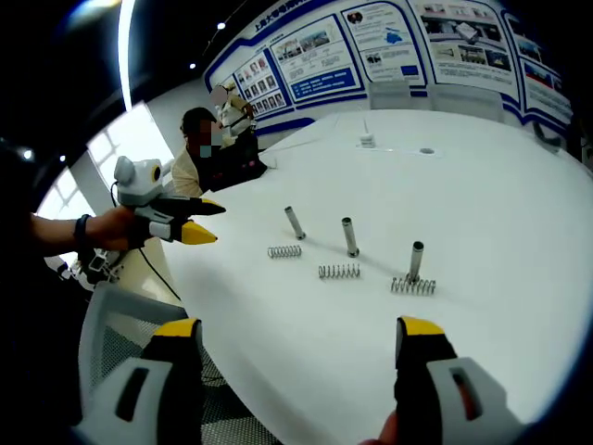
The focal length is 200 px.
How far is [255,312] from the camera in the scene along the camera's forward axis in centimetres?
23.2

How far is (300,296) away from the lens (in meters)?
0.232

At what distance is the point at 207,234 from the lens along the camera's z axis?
0.231m

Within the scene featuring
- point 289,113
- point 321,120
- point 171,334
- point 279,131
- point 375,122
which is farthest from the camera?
point 279,131

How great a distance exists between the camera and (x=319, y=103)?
2263 mm

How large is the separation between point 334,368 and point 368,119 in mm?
939

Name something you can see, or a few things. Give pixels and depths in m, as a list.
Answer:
- pins [349, 236]: 0.228 m

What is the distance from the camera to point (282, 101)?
259.9 centimetres

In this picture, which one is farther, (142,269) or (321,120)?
(142,269)

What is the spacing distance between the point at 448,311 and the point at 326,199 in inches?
11.22

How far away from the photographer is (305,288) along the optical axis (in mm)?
238

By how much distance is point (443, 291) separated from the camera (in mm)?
164

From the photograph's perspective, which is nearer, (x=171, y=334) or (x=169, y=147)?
(x=171, y=334)

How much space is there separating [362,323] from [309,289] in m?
0.080

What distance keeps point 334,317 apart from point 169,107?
4.940m

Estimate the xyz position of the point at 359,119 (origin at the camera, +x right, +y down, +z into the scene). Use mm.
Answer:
(286, -536, 806)

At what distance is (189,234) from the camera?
22.2 cm

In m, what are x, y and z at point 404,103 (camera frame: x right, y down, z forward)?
(0.984, -1.190, 1.358)
